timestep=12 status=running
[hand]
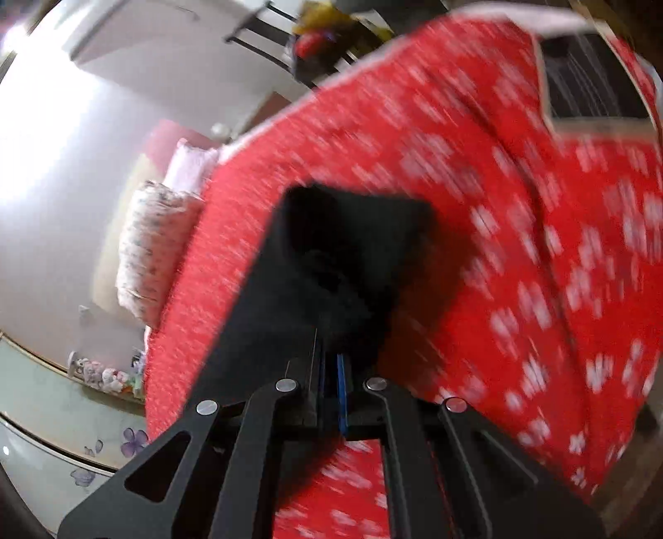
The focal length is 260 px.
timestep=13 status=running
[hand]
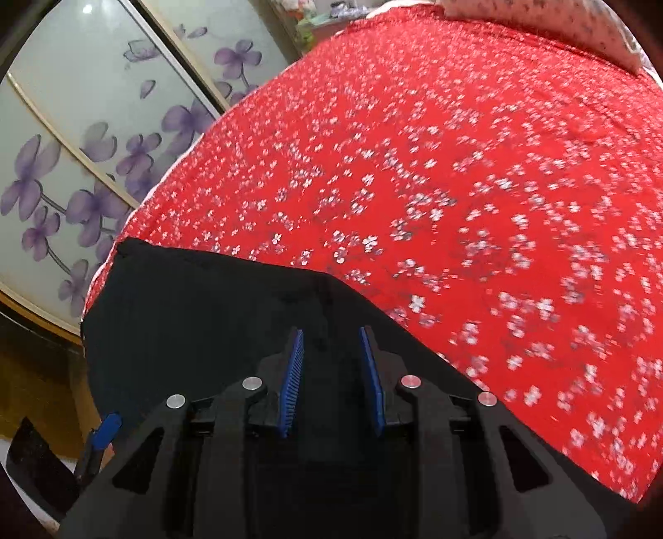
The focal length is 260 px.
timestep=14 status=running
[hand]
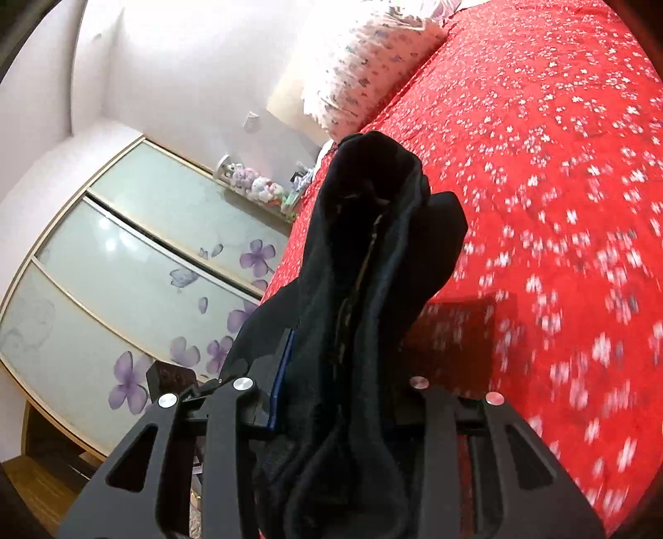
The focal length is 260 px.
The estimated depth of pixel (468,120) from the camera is 0.28 m.
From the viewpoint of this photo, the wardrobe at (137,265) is 1.54 m away.
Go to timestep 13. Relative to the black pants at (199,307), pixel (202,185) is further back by 0.15 m.
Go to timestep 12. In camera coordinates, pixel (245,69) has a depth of 1.37 m.
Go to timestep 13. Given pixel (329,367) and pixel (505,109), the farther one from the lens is pixel (505,109).
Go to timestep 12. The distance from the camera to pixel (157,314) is 1.02 m.
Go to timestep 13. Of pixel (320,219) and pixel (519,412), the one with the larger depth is pixel (320,219).
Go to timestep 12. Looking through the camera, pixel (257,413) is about 0.07 m away.
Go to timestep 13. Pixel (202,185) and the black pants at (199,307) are 0.23 m apart.
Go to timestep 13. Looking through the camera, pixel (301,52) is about 1.33 m away.
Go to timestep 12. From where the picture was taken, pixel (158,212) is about 0.90 m away.
